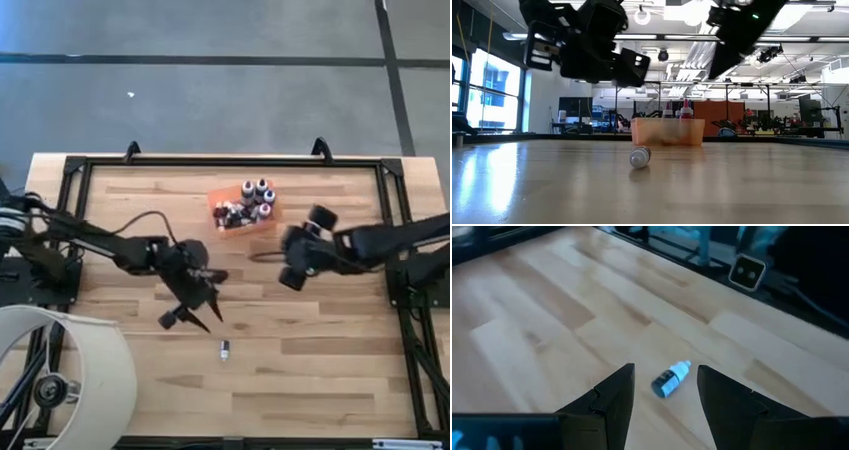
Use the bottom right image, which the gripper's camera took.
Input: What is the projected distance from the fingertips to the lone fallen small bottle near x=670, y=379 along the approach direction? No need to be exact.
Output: It's 4 inches.
